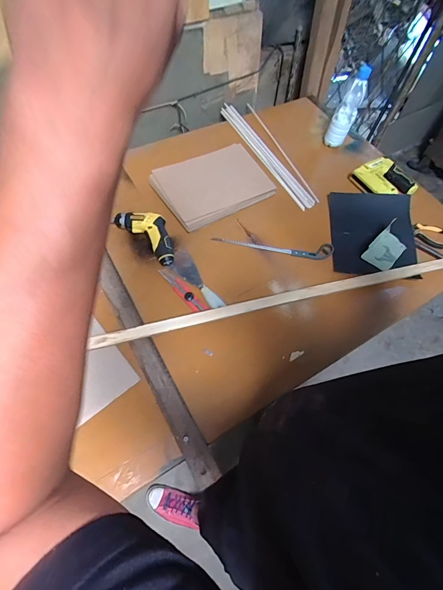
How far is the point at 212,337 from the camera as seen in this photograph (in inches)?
28.31

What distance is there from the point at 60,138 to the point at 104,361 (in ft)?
1.936

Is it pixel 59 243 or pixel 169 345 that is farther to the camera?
pixel 169 345

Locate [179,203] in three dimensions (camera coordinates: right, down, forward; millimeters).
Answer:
(-111, -245, 851)

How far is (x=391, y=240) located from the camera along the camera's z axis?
87.7cm

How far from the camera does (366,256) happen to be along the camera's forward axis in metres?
0.860

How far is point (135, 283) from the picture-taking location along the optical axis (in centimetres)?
77.4

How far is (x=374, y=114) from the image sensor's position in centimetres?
215.7

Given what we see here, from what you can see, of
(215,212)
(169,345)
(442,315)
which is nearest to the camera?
(169,345)

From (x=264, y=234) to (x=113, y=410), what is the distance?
0.675 m

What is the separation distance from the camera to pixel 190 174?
0.865 meters

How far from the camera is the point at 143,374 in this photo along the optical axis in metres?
0.675

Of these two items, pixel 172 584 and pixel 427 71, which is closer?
pixel 172 584

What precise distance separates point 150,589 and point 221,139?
115.0 cm

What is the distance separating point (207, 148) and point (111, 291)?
0.649m

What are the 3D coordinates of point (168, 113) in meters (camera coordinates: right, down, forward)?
(-0.172, -0.585, 1.029)

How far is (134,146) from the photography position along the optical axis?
3.449 feet

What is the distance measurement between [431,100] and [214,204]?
202.9cm

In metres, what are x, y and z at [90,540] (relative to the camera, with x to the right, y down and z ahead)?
(-0.067, 0.126, 0.163)

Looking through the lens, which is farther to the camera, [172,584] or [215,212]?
[215,212]

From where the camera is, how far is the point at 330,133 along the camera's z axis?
3.403ft

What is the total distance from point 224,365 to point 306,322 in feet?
0.730

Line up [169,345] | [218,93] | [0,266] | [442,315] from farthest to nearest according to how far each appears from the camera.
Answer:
[442,315] > [218,93] > [169,345] > [0,266]
